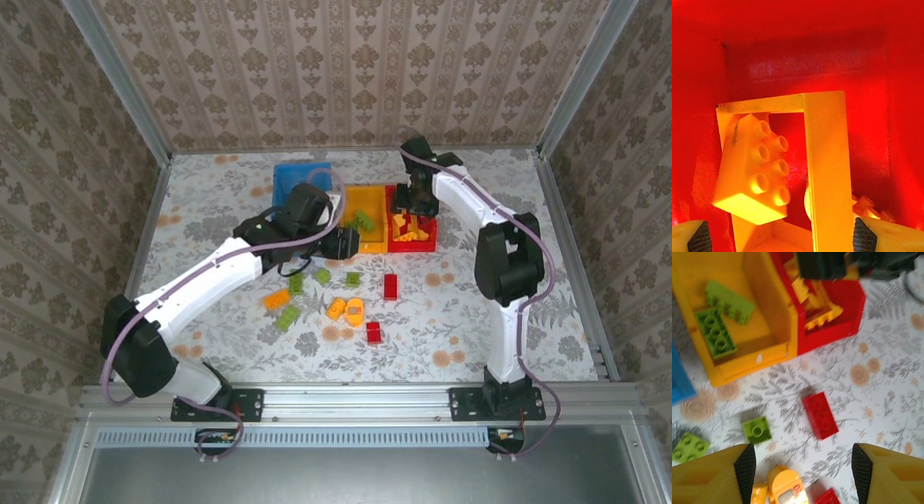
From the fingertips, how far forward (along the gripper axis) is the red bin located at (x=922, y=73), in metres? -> ~0.036 metres
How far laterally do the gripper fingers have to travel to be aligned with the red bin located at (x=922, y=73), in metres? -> 0.058 metres to the right
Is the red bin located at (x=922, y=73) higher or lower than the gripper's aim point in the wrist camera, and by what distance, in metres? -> 0.049 metres up
